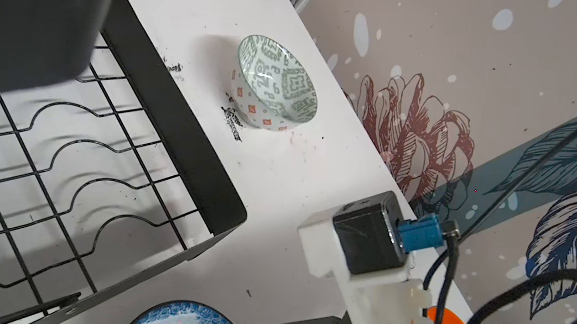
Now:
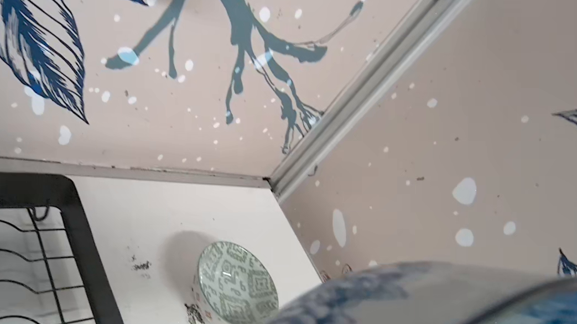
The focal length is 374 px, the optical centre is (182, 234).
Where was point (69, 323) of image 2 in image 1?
[120, 112]
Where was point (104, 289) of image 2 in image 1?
[154, 74]
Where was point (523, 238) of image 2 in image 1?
[567, 9]
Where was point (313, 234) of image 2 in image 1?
[331, 47]
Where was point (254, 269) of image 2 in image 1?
[289, 67]
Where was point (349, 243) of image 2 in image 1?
[372, 51]
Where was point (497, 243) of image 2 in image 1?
[538, 21]
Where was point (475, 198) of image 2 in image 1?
out of view
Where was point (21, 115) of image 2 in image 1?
out of view
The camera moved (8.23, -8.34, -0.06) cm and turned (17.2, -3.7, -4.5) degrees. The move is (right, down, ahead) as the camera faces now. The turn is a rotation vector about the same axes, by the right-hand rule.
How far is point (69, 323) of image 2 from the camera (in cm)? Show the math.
In image 1: (120, 112)
Lens distortion: small, but non-square pixels can throw off triangulation
Estimated depth ≈ 37.0 cm
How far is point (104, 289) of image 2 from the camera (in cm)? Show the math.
In image 1: (154, 74)
Lens distortion: small, but non-square pixels can throw off triangulation
Estimated depth ≈ 36.5 cm
